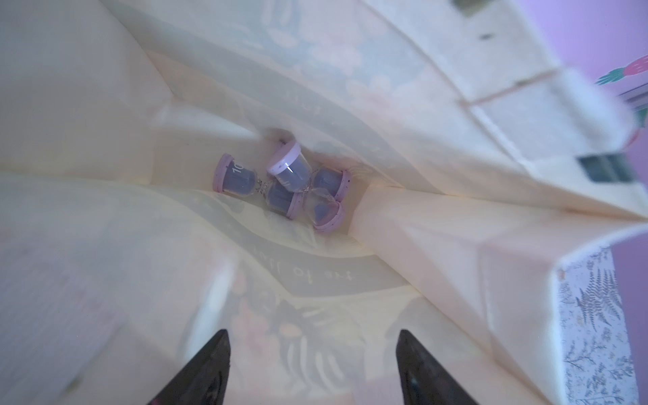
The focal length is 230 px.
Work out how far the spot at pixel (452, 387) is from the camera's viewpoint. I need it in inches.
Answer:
Somewhere near 2.5 inches.
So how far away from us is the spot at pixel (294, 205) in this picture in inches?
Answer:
Depth: 11.6 inches.
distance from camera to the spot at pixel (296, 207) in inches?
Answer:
Roughly 11.6 inches.
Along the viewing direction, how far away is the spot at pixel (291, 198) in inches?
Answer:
About 11.6 inches from the camera.
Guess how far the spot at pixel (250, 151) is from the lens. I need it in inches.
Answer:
11.4 inches from the camera.
